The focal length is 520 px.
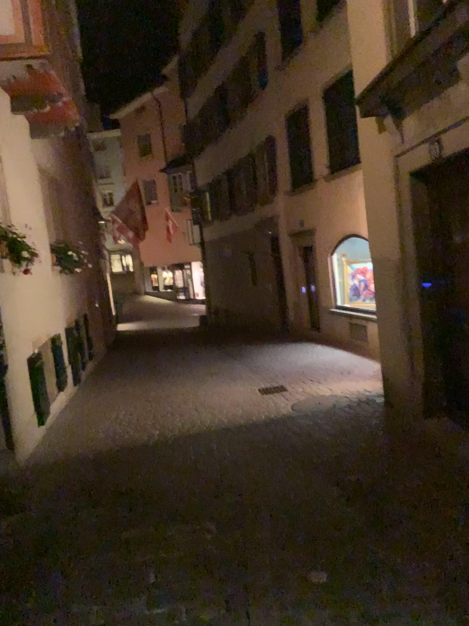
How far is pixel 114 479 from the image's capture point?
444 cm

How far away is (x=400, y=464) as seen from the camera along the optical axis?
4020 millimetres

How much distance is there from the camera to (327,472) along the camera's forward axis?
4062mm

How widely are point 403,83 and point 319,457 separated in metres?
3.12

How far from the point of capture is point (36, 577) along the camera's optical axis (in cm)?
296

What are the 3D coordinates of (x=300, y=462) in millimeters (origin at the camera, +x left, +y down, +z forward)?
(-558, 1298, 4344)

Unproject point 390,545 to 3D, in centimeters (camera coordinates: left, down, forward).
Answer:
(-87, 131, 287)

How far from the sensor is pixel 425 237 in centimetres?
466

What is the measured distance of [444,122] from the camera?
151 inches

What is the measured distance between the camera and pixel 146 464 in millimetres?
4754

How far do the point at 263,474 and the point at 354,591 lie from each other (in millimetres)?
1736

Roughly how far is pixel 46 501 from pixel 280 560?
82.7 inches

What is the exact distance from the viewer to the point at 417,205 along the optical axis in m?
4.59

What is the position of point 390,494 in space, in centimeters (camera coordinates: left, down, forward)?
(-106, 127, 353)

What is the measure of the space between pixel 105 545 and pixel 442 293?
3.50 meters

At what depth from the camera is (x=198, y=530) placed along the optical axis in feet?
10.8
